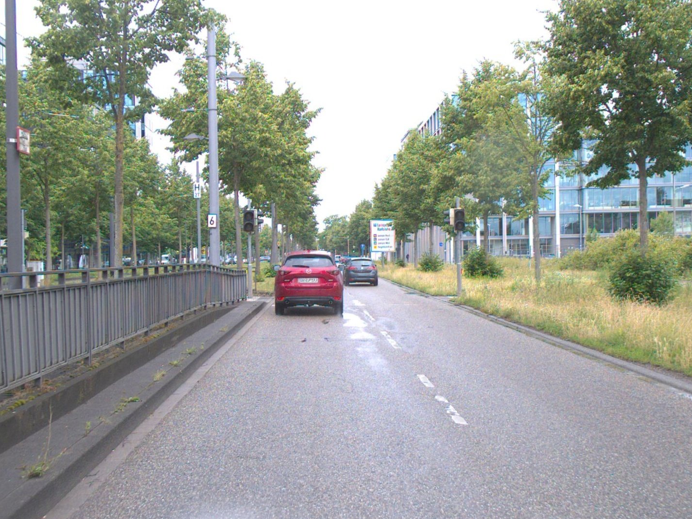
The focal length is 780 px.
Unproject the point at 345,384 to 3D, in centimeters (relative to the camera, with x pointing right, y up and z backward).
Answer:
(0, -143, -944)

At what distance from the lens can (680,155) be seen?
70.2 feet

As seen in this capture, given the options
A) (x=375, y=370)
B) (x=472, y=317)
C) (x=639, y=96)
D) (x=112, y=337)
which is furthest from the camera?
(x=639, y=96)

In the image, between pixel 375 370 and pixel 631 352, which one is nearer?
pixel 375 370

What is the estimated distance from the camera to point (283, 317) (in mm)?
20046

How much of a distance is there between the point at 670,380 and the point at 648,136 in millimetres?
13818

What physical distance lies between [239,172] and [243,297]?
28.5ft

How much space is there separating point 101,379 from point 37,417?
1.86m

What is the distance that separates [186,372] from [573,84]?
1700 cm

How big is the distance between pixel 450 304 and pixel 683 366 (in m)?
14.2

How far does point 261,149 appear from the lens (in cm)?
2898

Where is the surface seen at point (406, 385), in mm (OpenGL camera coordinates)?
(733, -1446, -9464)

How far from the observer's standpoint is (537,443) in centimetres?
658

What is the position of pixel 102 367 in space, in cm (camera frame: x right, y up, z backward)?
(-252, -107, -809)

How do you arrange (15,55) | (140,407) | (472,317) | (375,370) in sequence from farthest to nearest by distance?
(472,317), (375,370), (140,407), (15,55)

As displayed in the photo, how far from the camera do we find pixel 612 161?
23351 mm

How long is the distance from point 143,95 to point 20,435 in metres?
7.45

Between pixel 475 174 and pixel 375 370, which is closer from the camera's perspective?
pixel 375 370

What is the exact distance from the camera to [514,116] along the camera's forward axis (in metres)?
33.9

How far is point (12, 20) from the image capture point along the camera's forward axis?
6380 mm

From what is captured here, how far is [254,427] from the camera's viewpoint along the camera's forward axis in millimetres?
7195

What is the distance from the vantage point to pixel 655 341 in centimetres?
1190

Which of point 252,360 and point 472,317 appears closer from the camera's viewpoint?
point 252,360
